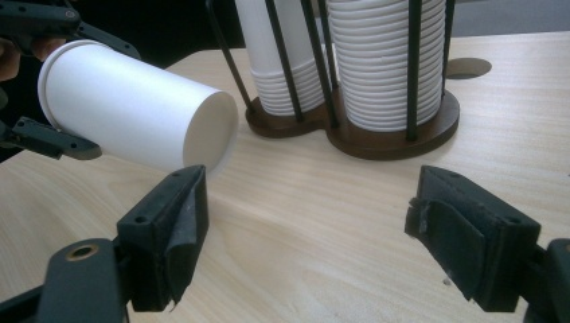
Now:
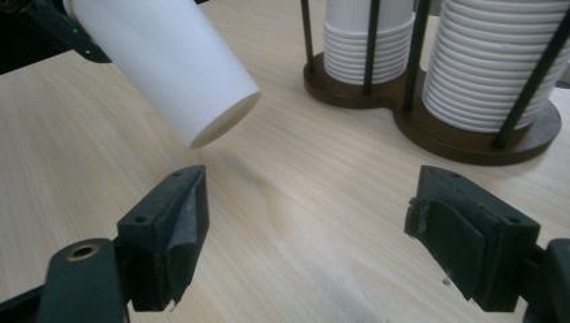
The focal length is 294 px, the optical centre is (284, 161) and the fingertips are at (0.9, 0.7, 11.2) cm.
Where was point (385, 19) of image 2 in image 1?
[295, 57]
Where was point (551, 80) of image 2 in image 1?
[429, 78]
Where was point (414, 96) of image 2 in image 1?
[336, 113]
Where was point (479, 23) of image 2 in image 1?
[358, 46]
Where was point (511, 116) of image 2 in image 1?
[410, 113]
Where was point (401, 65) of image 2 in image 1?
[323, 90]
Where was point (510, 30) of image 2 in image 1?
[381, 46]
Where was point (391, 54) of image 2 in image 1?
[310, 84]
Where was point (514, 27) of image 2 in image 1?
[382, 44]
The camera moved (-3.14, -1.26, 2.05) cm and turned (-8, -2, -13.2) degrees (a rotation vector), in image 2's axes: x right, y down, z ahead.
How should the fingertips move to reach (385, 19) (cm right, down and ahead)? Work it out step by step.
Match in image 1: (295, 57)
Lens distortion: small
Without the rotation = (295, 57) rotated by (8, 2, 13.2) degrees = (336, 15)
Shift in x = 336 − 385 = -49 px
Pixels from centre = 336 − 284 = 52 px
Depth = (focal length × move right − pixels from centre × move ahead) ÷ shift = (294 × (-3.14) − 52 × 2.05) ÷ (-49) = (-923.16 − 106.6) ÷ (-49) = -1029.76 ÷ (-49) = 21.0 cm
Right of the camera = (x − centre x) × depth ÷ focal length = (385 − 284) × 21.0 ÷ 294 = 7.2 cm
Down from the camera = (y − centre y) × depth ÷ focal length = (19 − 161) × 21.0 ÷ 294 = -10.1 cm
Offset = (right, down, depth) − fingertips = (7.2, -10.1, 21.0) − (0.9, 0.7, 11.2) = (6.3, -10.8, 9.8) cm
Would closing now pinch that exact spot? no
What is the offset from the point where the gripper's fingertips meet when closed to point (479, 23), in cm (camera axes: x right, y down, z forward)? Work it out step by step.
Match in image 1: (358, 46)
Lens distortion: small
Without the rotation = (358, 46) rotated by (8, 2, 13.2) degrees = (405, 18)
Shift in x = 405 − 479 = -74 px
Pixels from centre = 405 − 284 = 121 px
Depth = (focal length × move right − pixels from centre × move ahead) ÷ shift = (294 × (-3.14) − 121 × 2.05) ÷ (-74) = (-923.16 − 248.05) ÷ (-74) = -1171.21 ÷ (-74) = 15.8 cm
Right of the camera = (x − centre x) × depth ÷ focal length = (479 − 284) × 15.8 ÷ 294 = 10.5 cm
Down from the camera = (y − centre y) × depth ÷ focal length = (23 − 161) × 15.8 ÷ 294 = -7.4 cm
Offset = (right, down, depth) − fingertips = (10.5, -7.4, 15.8) − (0.9, 0.7, 11.2) = (9.6, -8.1, 4.6) cm
Would closing now pinch that exact spot? no
